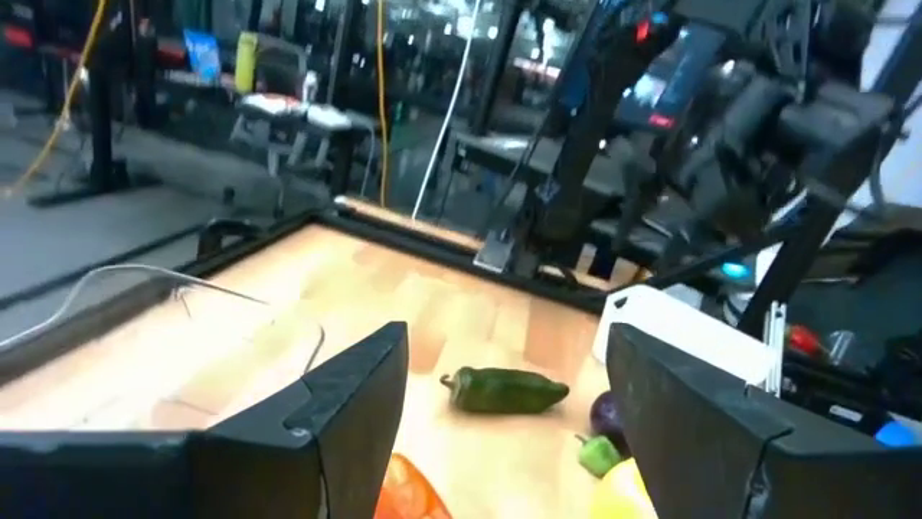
<question>which is nearer, the produce at (491, 389) or the orange tomato
a. the orange tomato b. the produce</question>
<answer>a.</answer>
<question>What's the produce at (491, 389)'s width?
a. 1.7 in b. 0.8 in c. 0.3 in d. 3.7 in</question>
<answer>a.</answer>
